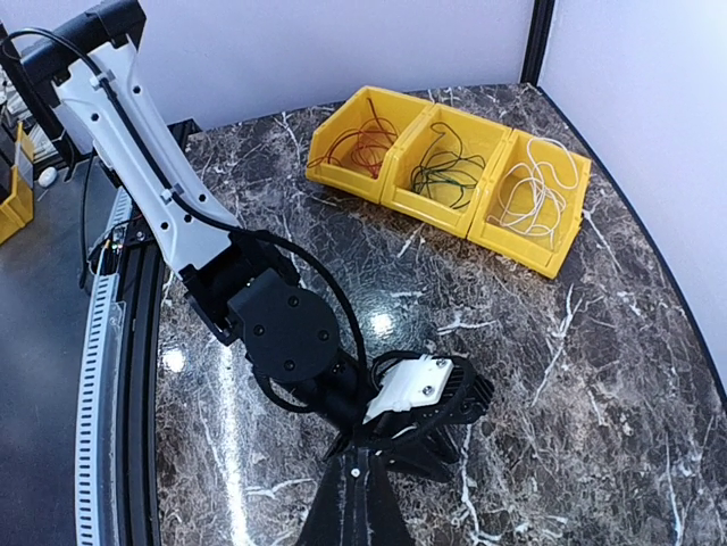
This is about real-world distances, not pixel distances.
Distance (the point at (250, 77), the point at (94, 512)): 73.9 cm.
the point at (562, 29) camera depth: 56.8 cm.
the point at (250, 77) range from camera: 65.9 cm.
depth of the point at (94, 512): 33.1 cm.
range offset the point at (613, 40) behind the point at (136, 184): 21.6 cm.
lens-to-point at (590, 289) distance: 43.9 cm.
